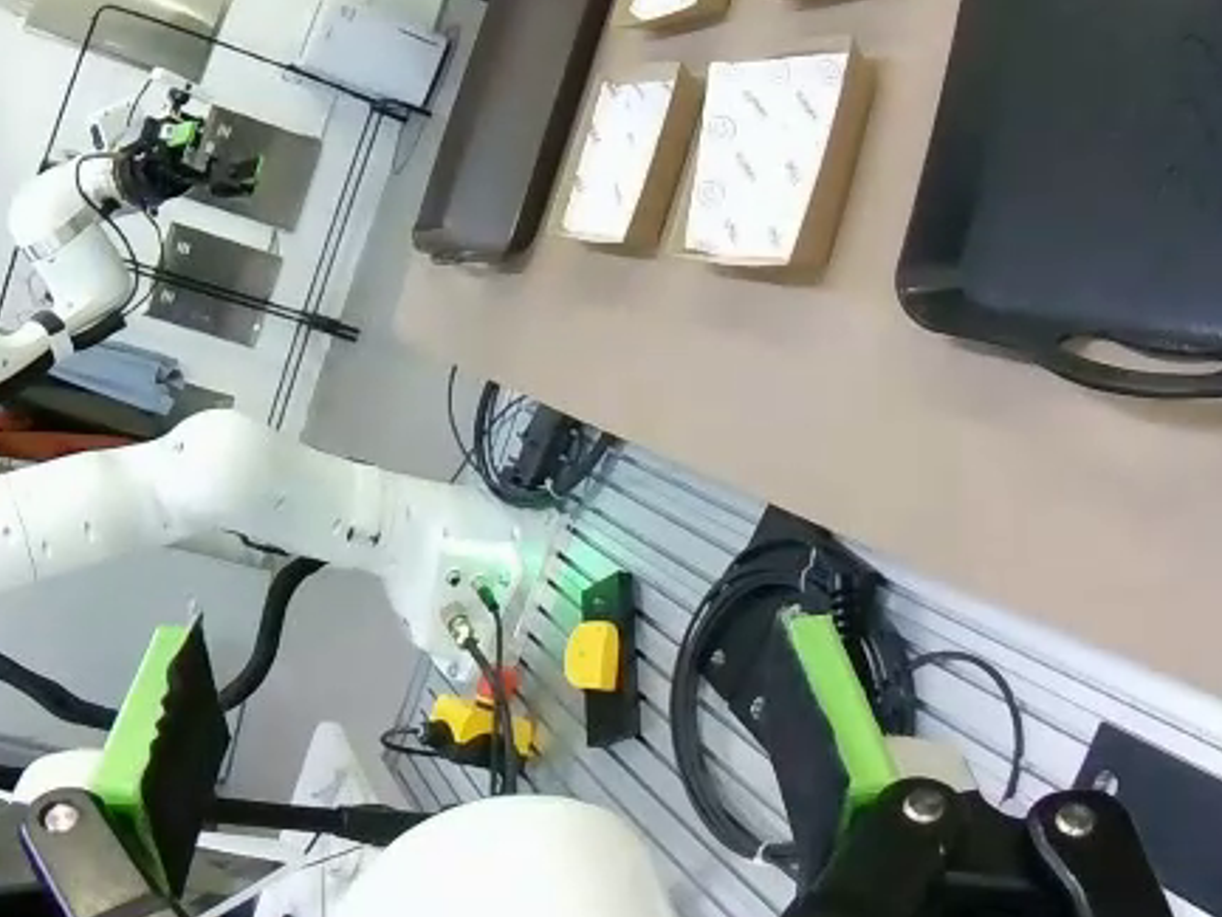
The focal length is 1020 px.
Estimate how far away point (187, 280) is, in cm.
428.9
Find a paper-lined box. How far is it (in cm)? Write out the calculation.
Pixel: (639, 122)
Edge pixels: (602, 244), (656, 69)
Size in the image = √((656 − 602)² + (244 − 69)²) = 183 px
Actual size ≈ 14.4 cm
Distance = focal length × actual size / size in the image = 1020 × 14.4 / 183 = 80.3 cm
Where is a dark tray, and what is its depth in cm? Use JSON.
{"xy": [1147, 170], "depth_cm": 37.3}
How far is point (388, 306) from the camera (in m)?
4.085
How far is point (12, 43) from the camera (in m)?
3.843
